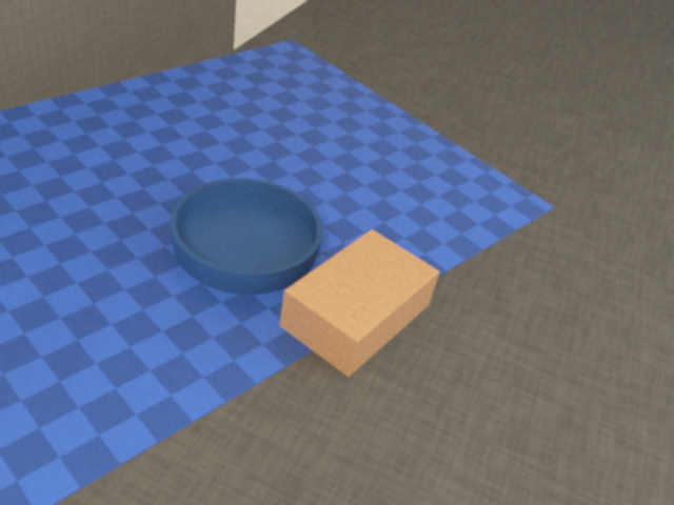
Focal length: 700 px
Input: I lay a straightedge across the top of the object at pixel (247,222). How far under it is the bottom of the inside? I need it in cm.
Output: 1.5
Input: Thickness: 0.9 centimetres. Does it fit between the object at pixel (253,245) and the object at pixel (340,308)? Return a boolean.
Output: True
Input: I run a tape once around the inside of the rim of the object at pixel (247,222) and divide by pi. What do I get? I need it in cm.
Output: 9.8
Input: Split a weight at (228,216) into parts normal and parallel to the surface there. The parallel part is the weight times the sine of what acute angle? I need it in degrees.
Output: 0
